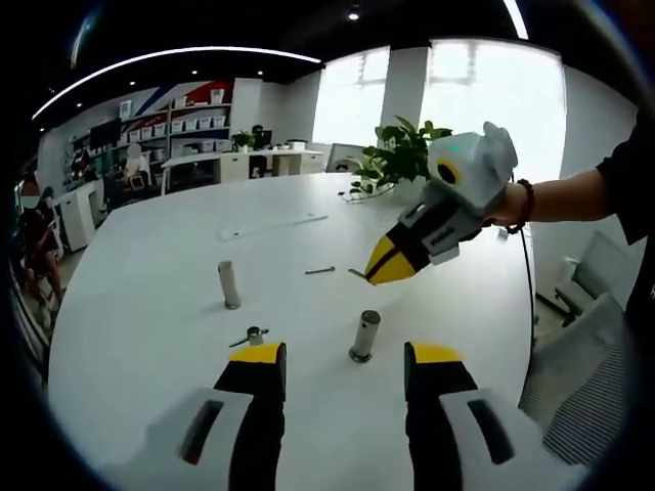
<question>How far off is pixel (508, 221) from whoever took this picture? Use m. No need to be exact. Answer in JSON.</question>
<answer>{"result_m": 0.19}</answer>
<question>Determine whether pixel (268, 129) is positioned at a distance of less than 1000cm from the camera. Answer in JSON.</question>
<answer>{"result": true}</answer>
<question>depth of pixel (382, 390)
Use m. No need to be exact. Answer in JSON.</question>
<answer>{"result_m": 0.19}</answer>
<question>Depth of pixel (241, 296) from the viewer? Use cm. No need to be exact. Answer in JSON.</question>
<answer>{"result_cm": 29}</answer>
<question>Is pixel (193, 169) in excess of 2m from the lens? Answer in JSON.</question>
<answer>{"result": true}</answer>
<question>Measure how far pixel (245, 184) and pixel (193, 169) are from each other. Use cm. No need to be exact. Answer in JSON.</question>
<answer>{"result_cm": 331}</answer>
